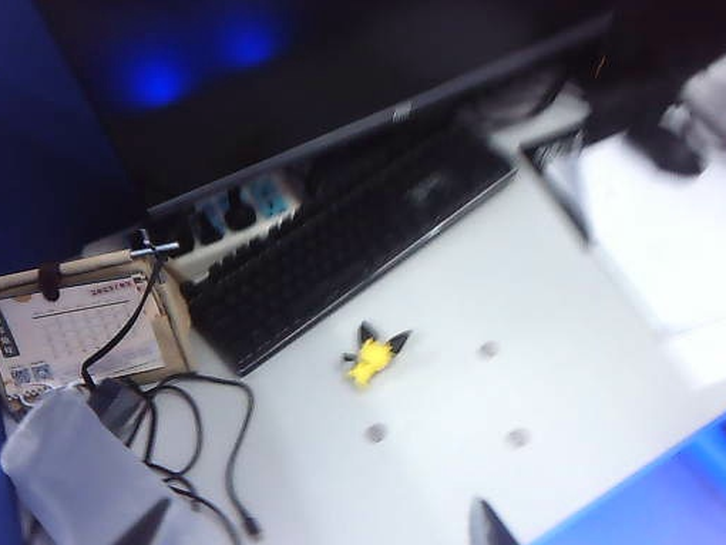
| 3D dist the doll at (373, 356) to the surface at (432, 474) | 134mm |
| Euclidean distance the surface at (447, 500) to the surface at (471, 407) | 99mm |
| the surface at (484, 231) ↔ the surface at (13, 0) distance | 564mm |
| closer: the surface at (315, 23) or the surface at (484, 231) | the surface at (315, 23) |
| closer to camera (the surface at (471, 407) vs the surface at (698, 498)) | the surface at (471, 407) |
